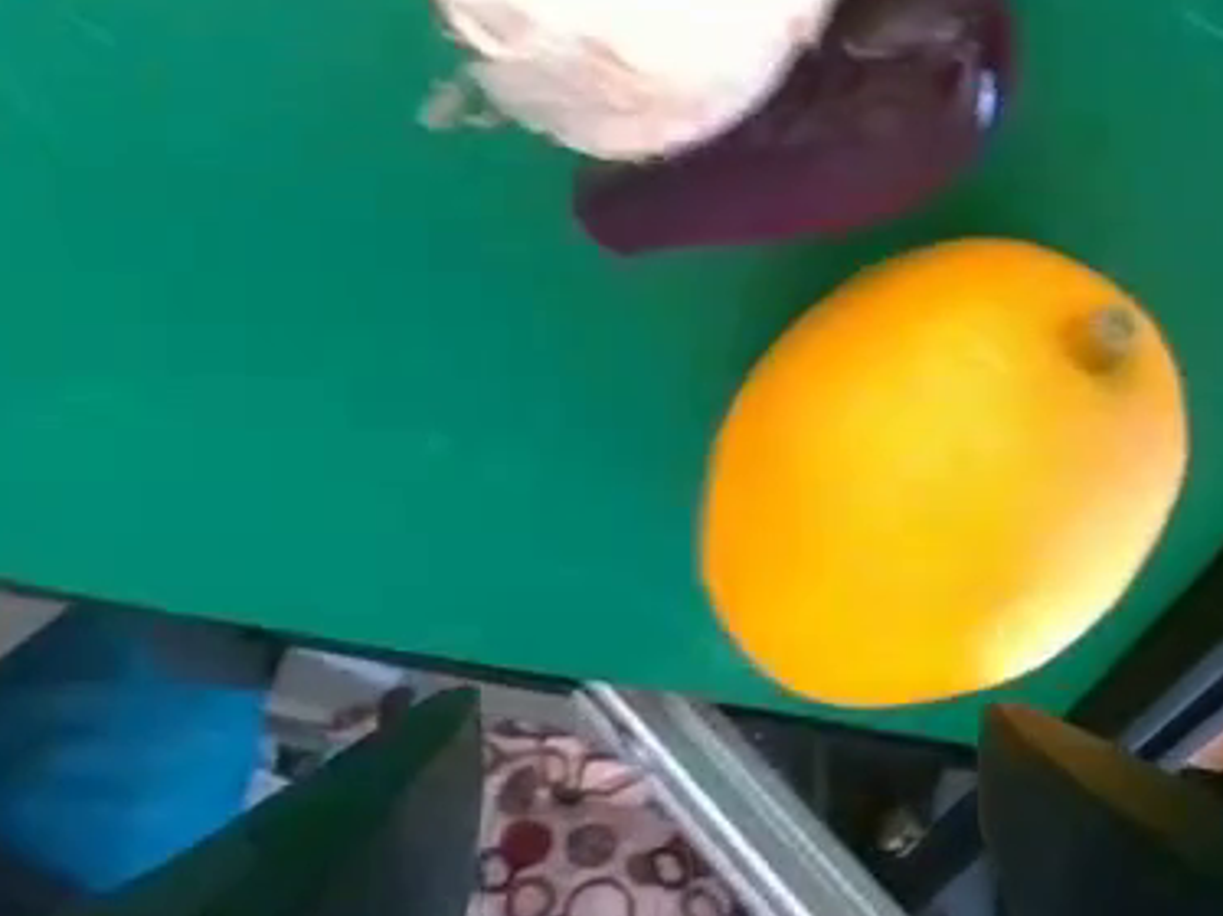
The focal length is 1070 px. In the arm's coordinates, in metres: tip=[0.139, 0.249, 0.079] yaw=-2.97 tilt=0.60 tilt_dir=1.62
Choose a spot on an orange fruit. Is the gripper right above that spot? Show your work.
Orange fruit: at (953, 436)
Spot straight below the gripper: (756, 415)
Offset right in the image ≈ 0.023 m
Offset up in the image ≈ 0.008 m
Image right, in the arm's axes = (cos(yaw), sin(yaw)) = (cos(-2.97), sin(-2.97)) = (-0.985, -0.171)
Image up, in the arm's axes = (-sin(yaw), cos(yaw)) = (0.171, -0.985)
Move = offset right * image right + offset up * image up = 0.023 * (-0.985, -0.171) + 0.008 * (0.171, -0.985) = (-0.021, -0.012) m
Goal = tip + move = (0.139, 0.249) + (-0.021, -0.012) = (0.118, 0.237) m
Distance to move = sqrt((-0.021)^2 + (-0.012)^2) = 0.024 m
Lined up (within 0.02 m)? 0.024 >= 0.02, so no
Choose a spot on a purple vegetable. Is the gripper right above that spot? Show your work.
Purple vegetable: at (868, 132)
Spot straight below the gripper: (756, 415)
Offset right in the image ≈ 0.009 m
Offset up in the image ≈ 0.035 m
Image right, in the arm's axes = (cos(yaw), sin(yaw)) = (cos(-2.97), sin(-2.97)) = (-0.985, -0.171)
Image up, in the arm's axes = (-sin(yaw), cos(yaw)) = (0.171, -0.985)
Move = offset right * image right + offset up * image up = 0.009 * (-0.985, -0.171) + 0.035 * (0.171, -0.985) = (-0.003, -0.036) m
Goal = tip + move = (0.139, 0.249) + (-0.003, -0.036) = (0.136, 0.213) m
Distance to move = sqrt((-0.003)^2 + (-0.036)^2) = 0.036 m
Lined up (within 0.02 m)? 0.036 >= 0.02, so no
